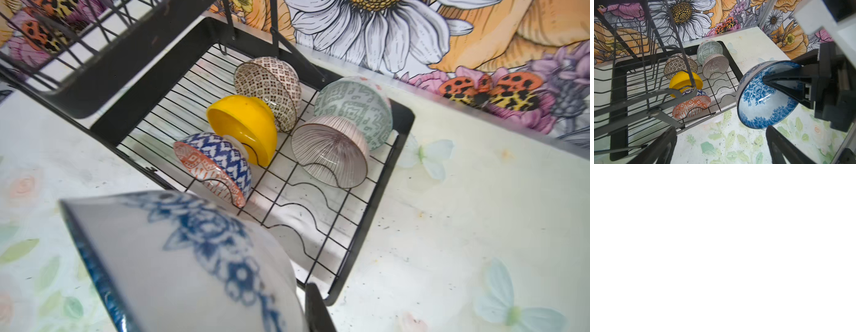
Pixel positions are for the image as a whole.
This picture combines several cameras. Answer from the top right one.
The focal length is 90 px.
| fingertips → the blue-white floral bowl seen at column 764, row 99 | 135 mm |
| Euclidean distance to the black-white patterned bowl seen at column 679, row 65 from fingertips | 277 mm |
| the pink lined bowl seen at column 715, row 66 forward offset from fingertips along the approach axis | 332 mm |
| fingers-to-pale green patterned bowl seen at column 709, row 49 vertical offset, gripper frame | 8 mm up |
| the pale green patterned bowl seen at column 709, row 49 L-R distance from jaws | 51 mm to the left |
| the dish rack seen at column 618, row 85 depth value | 295 mm |
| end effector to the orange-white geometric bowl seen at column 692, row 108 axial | 193 mm |
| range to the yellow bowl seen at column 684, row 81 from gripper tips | 222 mm |
